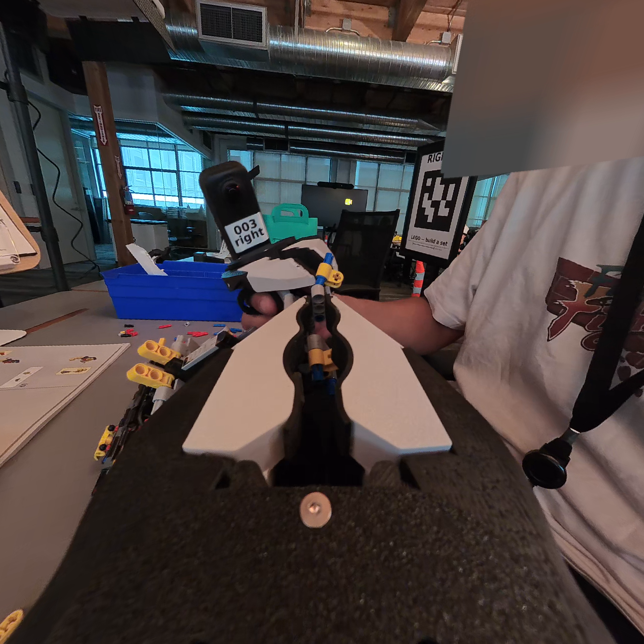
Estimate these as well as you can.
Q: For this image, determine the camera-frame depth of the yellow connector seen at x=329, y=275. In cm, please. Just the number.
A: 14.9
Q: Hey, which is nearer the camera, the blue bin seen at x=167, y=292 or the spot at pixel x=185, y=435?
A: spot at pixel x=185, y=435
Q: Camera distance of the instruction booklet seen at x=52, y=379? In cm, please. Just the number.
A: 36.2
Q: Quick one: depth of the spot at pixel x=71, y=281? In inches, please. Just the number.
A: 136.9
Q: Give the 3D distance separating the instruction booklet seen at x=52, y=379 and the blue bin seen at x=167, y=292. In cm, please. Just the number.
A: 25.7
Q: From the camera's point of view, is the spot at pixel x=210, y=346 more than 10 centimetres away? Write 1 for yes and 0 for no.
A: 1
